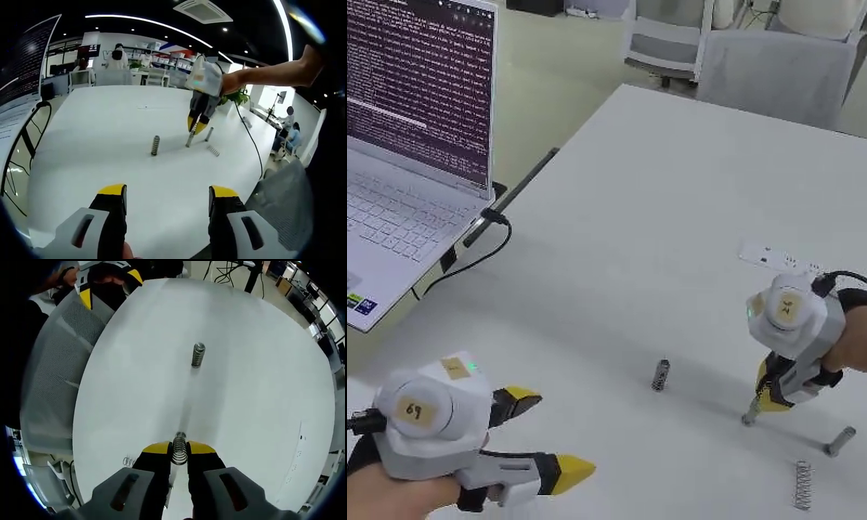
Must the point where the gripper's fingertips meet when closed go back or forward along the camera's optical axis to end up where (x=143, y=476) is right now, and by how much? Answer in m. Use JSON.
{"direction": "back", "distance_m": 0.074}

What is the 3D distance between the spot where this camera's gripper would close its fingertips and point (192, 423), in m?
0.054

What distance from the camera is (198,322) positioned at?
0.212m

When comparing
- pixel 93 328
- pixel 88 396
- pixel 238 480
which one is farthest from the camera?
pixel 93 328

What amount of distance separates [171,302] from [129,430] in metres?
0.312

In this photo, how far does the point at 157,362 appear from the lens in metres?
0.197

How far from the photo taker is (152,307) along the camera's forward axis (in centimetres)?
23.1

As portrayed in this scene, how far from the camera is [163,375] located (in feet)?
0.629

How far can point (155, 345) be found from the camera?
0.671ft

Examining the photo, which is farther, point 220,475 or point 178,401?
point 178,401

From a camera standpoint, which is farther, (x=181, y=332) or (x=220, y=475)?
(x=181, y=332)

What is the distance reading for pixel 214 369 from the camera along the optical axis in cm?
18.9

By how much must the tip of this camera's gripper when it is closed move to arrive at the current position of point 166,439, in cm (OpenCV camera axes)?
(-2.1, 1.2, 4.6)

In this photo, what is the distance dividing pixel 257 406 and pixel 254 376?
2.25 inches

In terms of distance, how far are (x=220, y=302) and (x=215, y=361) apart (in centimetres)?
20.3

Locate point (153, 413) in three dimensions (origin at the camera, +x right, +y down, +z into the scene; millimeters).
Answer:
(-38, 33, 181)

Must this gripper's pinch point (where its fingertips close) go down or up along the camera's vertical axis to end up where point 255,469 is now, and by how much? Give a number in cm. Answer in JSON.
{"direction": "down", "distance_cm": 9.1}

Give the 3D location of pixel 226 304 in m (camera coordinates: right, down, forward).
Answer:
(0.134, -0.243, 0.225)

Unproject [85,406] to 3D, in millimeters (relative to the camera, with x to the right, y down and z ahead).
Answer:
(-200, 30, 189)

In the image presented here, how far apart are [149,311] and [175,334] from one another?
109mm

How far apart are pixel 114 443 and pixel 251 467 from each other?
10.39 inches

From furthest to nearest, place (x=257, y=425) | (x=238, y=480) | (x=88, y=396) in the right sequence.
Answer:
(x=88, y=396)
(x=257, y=425)
(x=238, y=480)

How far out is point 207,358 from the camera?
0.194 m

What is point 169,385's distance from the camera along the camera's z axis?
188 mm

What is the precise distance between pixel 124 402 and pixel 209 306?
30.3cm

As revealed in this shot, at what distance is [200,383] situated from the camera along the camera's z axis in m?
0.186
